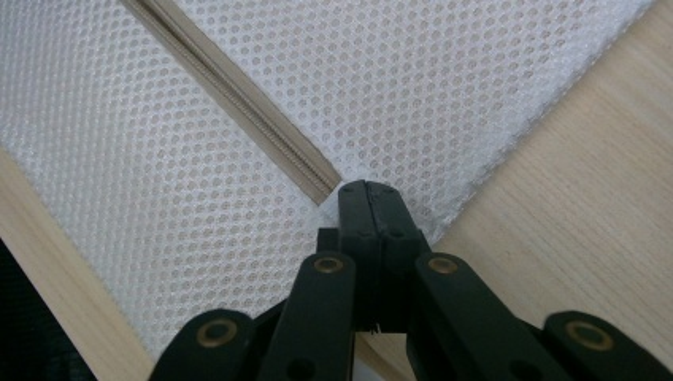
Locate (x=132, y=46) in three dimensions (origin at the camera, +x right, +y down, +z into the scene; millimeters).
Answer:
(-77, -54, 130)

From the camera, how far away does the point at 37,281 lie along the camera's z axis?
0.411ft

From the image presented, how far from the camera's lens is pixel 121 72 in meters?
0.129

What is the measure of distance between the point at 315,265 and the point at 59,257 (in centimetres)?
11.3

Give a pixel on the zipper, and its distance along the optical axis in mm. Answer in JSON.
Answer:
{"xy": [237, 102], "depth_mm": 121}

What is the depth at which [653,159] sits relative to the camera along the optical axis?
10.2cm

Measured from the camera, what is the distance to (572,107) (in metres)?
0.107

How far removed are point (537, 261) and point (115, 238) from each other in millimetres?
141

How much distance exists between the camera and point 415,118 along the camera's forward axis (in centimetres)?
11.2

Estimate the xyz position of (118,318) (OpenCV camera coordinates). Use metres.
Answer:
(-0.076, 0.045, 0.119)

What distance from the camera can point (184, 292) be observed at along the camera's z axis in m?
0.117

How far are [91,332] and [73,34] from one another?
11.3cm

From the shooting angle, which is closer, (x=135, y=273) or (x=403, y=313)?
(x=403, y=313)

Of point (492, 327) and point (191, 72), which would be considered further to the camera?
point (191, 72)

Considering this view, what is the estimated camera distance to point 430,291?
0.061 meters

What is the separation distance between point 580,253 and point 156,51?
0.159m

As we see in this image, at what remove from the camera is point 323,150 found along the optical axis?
0.116m

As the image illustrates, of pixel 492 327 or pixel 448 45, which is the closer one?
pixel 492 327
